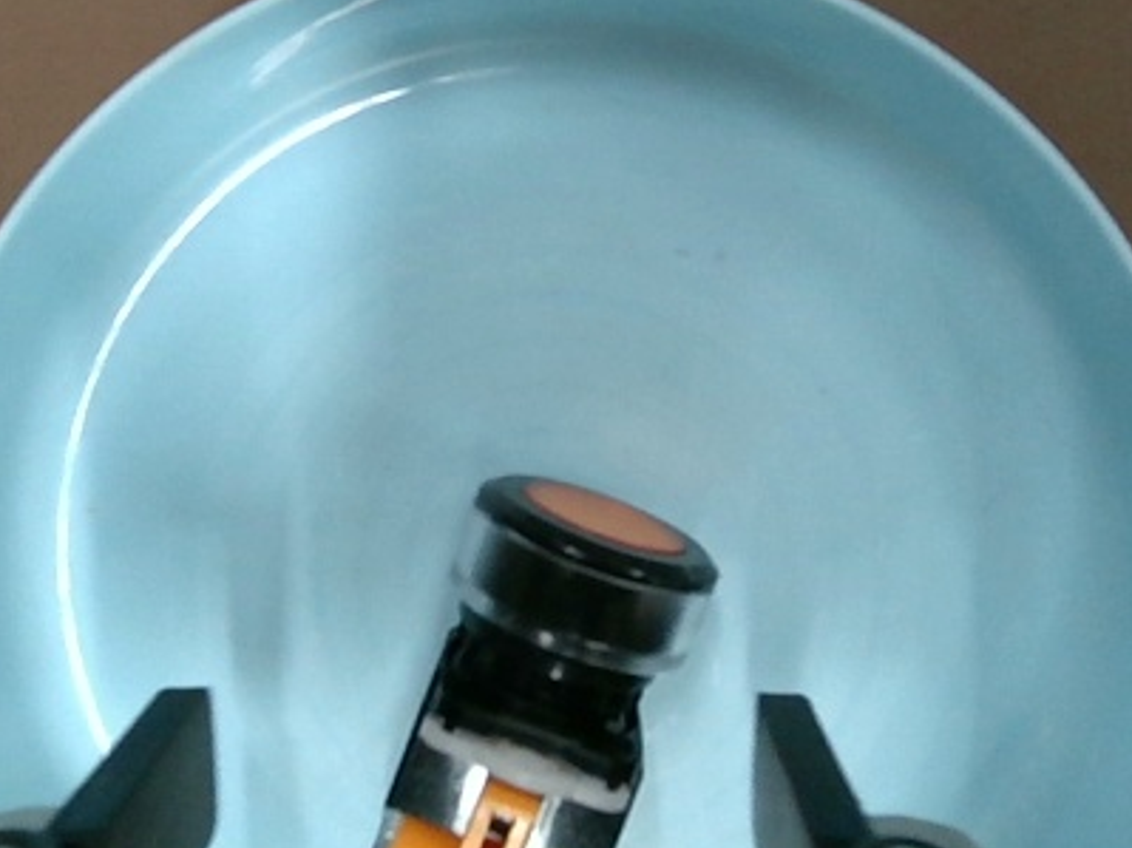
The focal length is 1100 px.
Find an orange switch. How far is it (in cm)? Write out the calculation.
Position in the image: (537, 750)
Edge pixels: (416, 721), (635, 790)
Span in pixels = √((635 − 416)² + (790 − 721)²) = 230 px
Real span ≈ 2.9 cm
Depth = focal length × real span / span in pixels = 1100 × 2.9 / 230 = 13.9 cm
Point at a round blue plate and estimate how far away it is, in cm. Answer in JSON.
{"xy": [571, 228], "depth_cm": 16.0}
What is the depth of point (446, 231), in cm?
16.0
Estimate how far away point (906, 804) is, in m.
0.164
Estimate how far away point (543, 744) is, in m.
0.138
